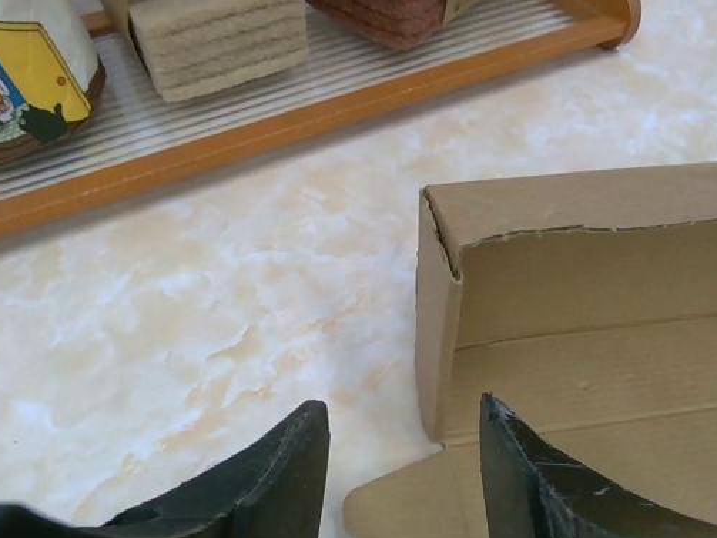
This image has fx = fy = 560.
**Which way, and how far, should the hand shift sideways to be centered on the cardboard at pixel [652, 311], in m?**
right 0.124 m

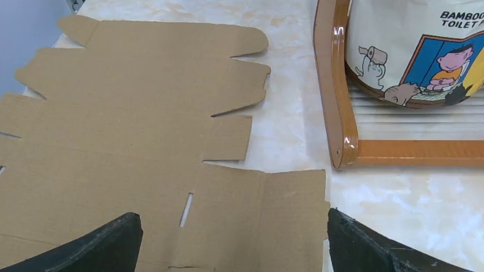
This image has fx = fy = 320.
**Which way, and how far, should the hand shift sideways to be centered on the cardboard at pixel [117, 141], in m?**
left 0.105 m

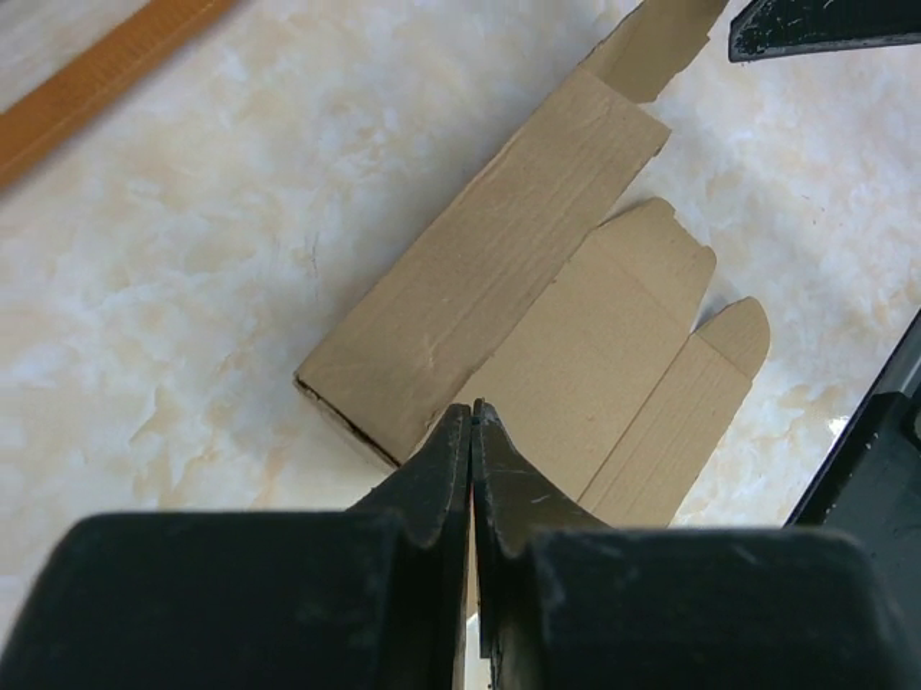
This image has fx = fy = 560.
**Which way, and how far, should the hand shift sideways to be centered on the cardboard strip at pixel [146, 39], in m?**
left 0.148 m

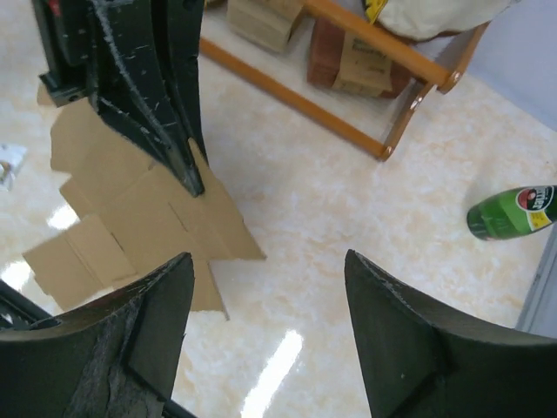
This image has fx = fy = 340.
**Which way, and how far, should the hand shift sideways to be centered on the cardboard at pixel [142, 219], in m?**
left 0.118 m

